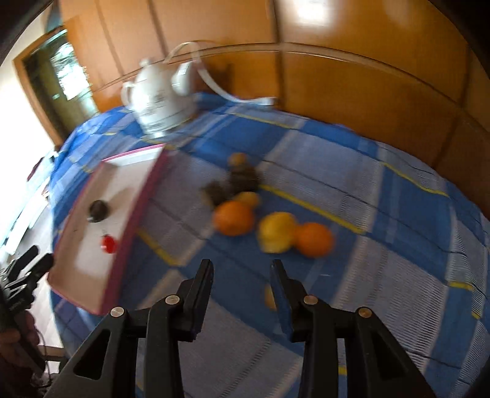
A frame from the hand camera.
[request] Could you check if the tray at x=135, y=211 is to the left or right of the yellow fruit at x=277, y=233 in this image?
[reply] left
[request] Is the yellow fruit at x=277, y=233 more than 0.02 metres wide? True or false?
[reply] true
